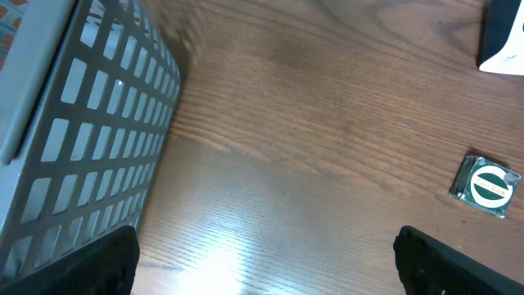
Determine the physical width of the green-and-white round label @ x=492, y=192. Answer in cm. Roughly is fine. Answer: 5 cm.
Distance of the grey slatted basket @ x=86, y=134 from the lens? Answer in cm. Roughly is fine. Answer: 18 cm.
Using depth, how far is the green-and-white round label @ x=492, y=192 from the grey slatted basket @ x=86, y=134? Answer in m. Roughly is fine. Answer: 0.47 m.
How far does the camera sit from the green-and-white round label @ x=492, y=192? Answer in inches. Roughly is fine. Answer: 14 in.
